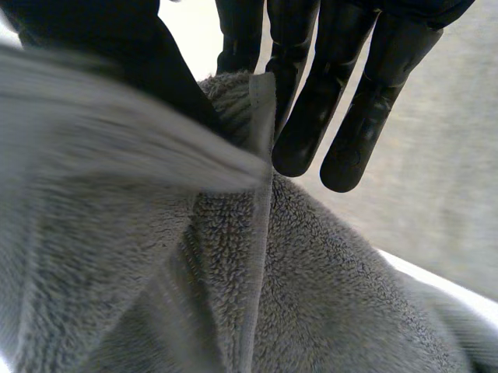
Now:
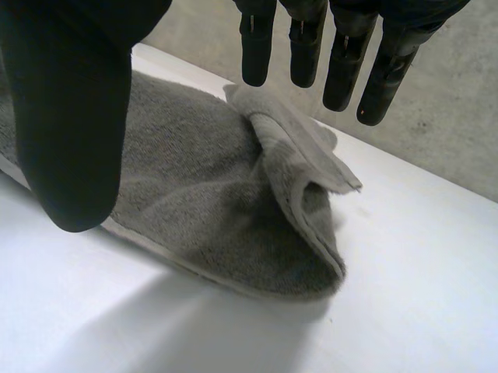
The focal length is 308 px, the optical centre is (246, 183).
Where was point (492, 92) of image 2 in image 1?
out of view
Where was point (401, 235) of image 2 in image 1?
out of view
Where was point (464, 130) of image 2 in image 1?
out of view
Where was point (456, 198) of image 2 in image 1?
out of view
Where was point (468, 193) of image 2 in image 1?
out of view
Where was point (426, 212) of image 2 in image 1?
out of view
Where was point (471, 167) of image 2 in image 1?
out of view
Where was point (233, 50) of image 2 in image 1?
[314, 187]
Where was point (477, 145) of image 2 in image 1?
out of view
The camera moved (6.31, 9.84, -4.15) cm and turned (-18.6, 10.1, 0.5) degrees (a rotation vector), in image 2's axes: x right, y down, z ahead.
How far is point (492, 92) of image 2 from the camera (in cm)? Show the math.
Same point in image 1: out of view, so can't triangulate
Depth ≈ 51.8 cm
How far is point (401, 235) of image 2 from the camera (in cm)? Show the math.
Same point in image 1: out of view, so can't triangulate
Depth ≈ 32.4 cm
